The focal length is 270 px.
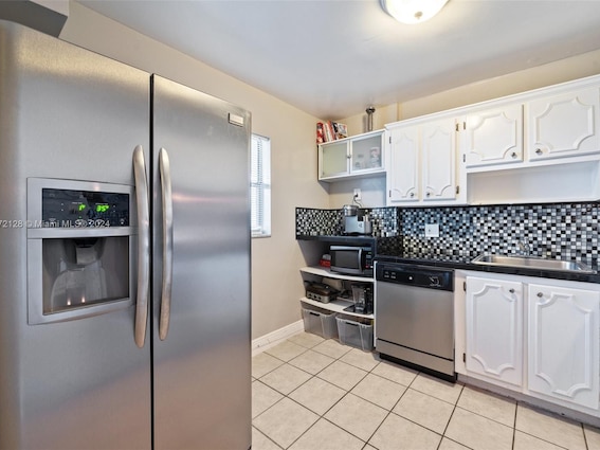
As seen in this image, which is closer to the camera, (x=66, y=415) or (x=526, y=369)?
(x=66, y=415)

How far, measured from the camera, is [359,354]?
2503mm

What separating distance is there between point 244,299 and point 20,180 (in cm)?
90

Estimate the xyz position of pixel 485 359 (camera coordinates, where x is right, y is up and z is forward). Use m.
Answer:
(1.31, -0.94, 1.86)

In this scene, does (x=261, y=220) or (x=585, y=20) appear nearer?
(x=585, y=20)

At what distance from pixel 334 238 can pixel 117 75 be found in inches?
80.6

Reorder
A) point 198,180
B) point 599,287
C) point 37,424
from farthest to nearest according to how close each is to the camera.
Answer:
1. point 599,287
2. point 198,180
3. point 37,424

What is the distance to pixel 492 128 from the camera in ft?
6.62

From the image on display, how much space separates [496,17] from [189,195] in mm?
2015

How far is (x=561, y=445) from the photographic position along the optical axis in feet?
4.66

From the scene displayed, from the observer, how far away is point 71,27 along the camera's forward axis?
1.60m

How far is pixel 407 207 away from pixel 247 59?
187 cm

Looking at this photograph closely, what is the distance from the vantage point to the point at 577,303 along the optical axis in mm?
1541

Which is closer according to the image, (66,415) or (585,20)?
(66,415)

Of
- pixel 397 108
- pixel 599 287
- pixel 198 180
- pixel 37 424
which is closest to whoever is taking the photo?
pixel 37 424

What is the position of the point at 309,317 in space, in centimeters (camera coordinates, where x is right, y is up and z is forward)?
(12, -101, 300)

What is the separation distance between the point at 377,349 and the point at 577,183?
1.99 m

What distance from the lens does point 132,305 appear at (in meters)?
1.01

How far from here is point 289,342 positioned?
9.13ft

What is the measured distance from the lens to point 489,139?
2.03 meters

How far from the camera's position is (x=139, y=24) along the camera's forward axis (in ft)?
5.83

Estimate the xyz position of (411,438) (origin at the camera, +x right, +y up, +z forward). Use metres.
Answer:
(0.63, -1.21, 1.52)

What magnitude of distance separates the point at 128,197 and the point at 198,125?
1.35ft
